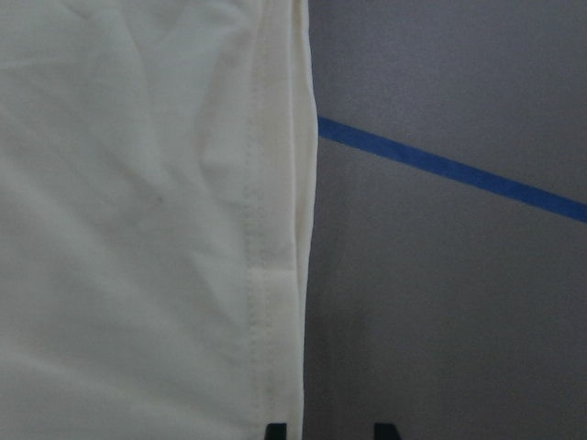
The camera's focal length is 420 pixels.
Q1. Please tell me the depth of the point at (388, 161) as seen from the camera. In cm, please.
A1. approx. 20.6 centimeters

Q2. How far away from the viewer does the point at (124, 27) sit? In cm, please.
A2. approx. 19.0 centimeters

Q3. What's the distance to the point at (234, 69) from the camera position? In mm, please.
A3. approx. 193 millimeters

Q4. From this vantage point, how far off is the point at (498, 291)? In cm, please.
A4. approx. 20.1 centimeters

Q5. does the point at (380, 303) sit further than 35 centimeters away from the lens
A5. no

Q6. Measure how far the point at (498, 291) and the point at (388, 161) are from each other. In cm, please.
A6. approx. 8.1 centimeters

